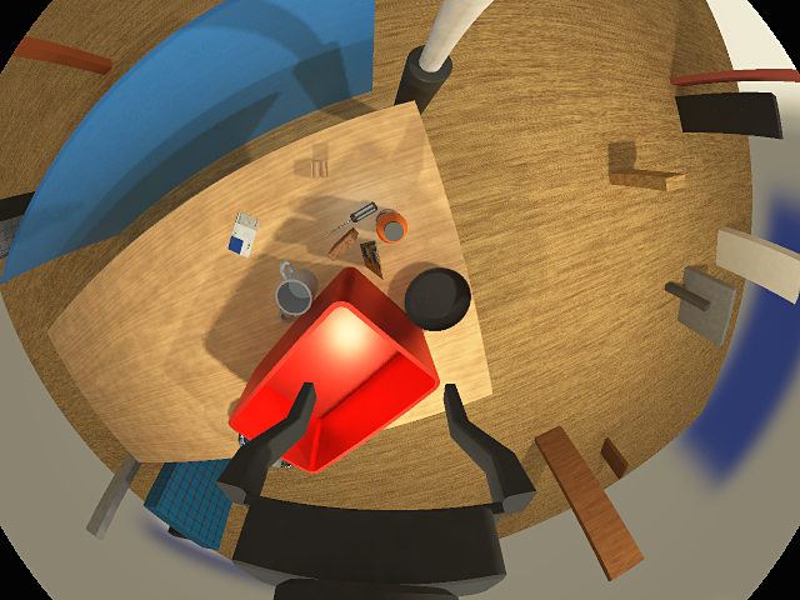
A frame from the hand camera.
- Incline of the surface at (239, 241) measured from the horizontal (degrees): 0
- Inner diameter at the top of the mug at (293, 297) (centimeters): 6.4
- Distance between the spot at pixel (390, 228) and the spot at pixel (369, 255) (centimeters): 10.5
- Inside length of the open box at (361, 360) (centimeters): 37.5
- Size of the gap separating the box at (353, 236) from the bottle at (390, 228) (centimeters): 3.7
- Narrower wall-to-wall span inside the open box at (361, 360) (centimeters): 21.7
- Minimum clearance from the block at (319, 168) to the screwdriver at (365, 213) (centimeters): 8.6
